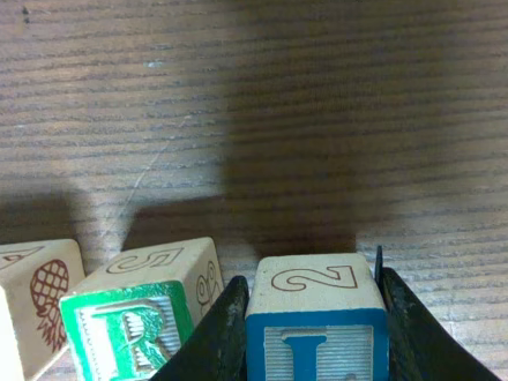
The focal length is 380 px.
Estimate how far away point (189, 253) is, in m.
0.101
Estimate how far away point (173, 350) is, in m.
0.086
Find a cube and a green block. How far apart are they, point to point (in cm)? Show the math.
Cube: at (315, 315), depth ≈ 7.2 cm
Green block: at (128, 323), depth ≈ 8.5 cm
Offset across the image ≈ 4.3 cm
Depth offset = 8.5 − 7.2 = 1.3 cm
Distance = √(offset across the image² + depth offset²) = √(4.3² + 1.3²) = 4.5 cm
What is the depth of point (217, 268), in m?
0.112
